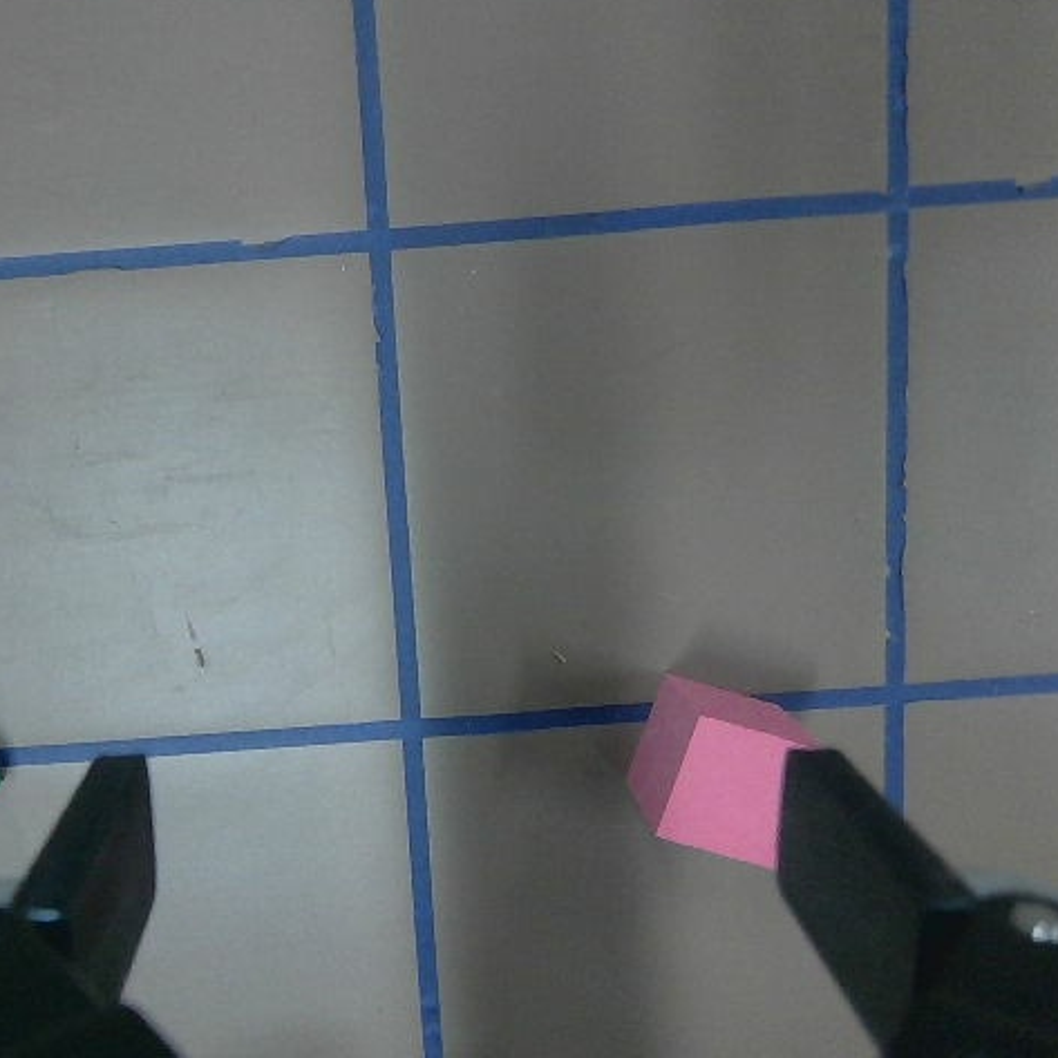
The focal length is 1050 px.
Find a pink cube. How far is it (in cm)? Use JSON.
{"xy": [707, 768], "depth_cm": 45.6}
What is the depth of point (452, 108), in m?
0.47
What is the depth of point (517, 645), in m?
0.51
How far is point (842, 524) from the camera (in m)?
0.50
